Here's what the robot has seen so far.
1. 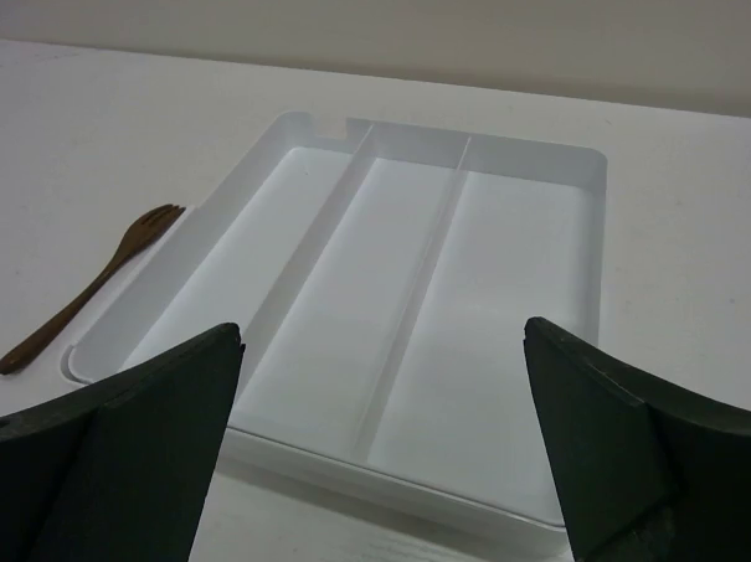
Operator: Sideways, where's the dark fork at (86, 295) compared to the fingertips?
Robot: left by 0.207 m
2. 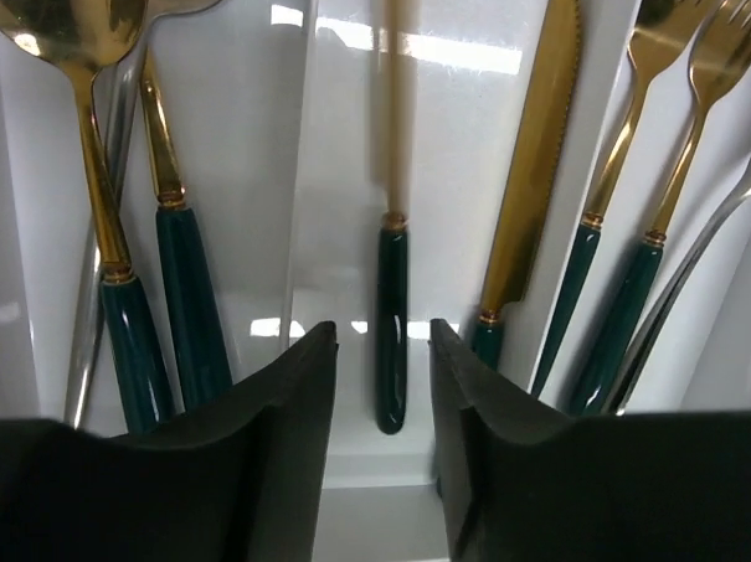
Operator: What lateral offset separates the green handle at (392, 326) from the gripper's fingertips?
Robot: right by 0.003 m
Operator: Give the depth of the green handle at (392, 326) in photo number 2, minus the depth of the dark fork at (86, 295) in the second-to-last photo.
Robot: -0.159 m
